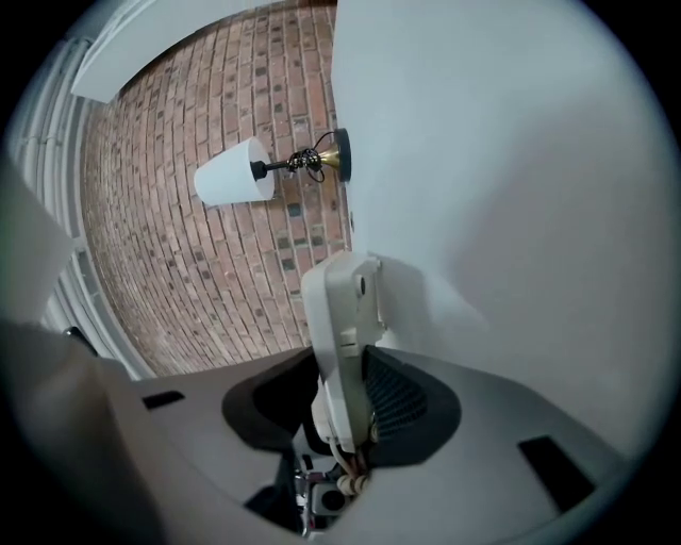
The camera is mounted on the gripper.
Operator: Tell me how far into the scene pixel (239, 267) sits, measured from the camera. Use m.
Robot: Its depth is about 0.53 m.
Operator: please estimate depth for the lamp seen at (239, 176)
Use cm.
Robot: Estimated at 28 cm.
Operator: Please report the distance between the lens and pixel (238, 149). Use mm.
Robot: It's 259 mm away.
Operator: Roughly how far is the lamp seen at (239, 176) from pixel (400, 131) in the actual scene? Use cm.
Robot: I'd say 32 cm.
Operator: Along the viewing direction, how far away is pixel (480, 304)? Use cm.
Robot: I'd estimate 7 cm.
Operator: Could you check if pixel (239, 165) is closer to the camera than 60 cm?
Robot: yes
